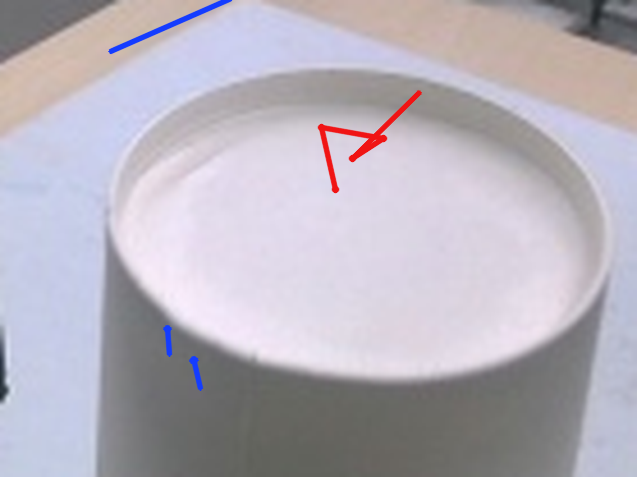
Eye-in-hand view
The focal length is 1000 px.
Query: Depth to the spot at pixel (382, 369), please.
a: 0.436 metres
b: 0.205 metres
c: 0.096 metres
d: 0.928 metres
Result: c
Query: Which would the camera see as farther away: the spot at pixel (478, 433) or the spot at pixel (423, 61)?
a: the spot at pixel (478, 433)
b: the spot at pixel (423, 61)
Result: b
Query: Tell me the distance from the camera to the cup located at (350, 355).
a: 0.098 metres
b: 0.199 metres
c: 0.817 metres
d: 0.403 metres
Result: a
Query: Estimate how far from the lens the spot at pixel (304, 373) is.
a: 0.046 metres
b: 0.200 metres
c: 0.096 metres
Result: c
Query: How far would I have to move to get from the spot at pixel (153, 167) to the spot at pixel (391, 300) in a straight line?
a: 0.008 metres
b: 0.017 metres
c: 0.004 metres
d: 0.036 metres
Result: d
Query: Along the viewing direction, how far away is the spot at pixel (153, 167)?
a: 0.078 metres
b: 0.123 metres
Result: b
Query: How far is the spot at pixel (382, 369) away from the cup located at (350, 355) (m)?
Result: 0.004 metres
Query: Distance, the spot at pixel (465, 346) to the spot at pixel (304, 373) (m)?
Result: 0.017 metres
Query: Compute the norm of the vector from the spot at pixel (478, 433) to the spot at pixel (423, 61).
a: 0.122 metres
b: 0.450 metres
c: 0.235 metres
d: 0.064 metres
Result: b
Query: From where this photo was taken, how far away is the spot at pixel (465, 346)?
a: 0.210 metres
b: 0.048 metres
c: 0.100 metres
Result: c
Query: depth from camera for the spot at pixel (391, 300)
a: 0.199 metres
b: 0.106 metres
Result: b
